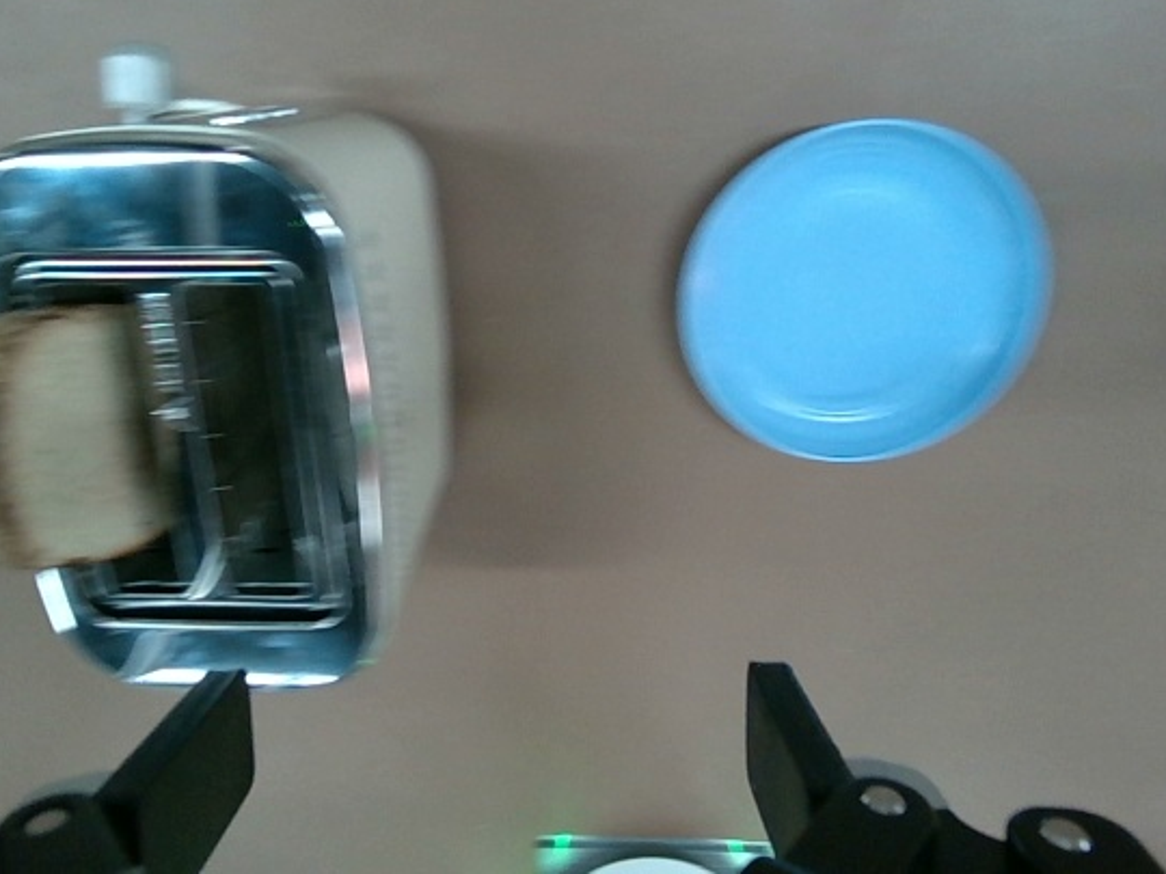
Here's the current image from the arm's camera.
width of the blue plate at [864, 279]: 0.207 m
